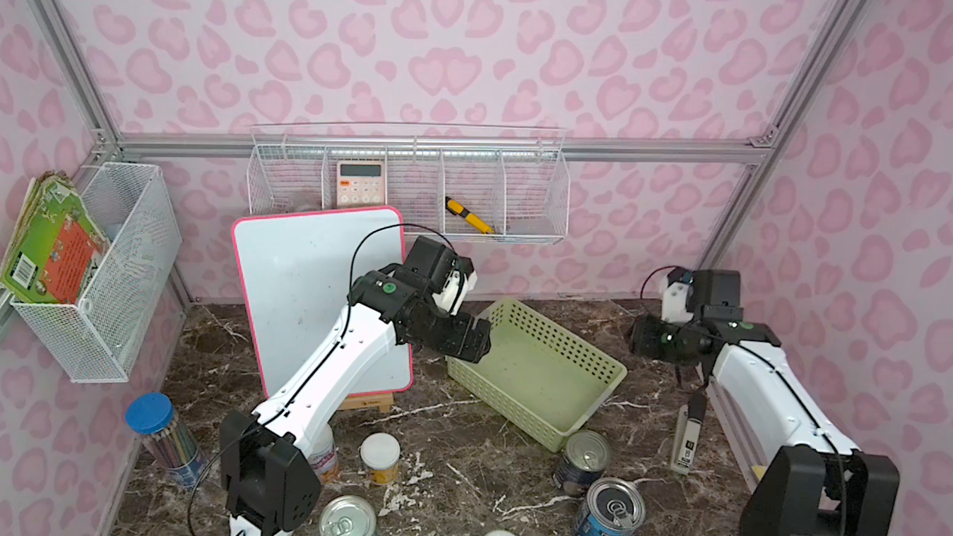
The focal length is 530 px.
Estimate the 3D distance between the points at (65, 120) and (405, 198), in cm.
59.0
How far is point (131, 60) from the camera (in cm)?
86.8
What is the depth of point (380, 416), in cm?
102.9
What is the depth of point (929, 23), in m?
0.70
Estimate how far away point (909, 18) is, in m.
0.73
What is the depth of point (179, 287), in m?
1.22
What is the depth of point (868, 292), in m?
0.80
